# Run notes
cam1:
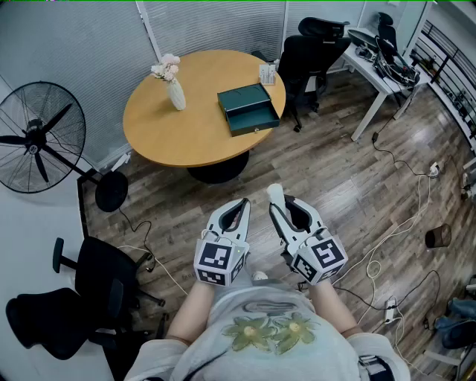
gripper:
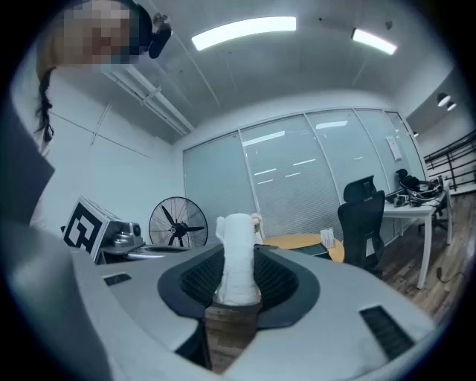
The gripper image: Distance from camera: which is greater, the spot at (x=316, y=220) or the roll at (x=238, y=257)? the spot at (x=316, y=220)
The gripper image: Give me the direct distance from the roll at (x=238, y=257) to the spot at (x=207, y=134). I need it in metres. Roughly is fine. 2.2 meters
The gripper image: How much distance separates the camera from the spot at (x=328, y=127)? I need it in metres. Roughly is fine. 1.4 meters
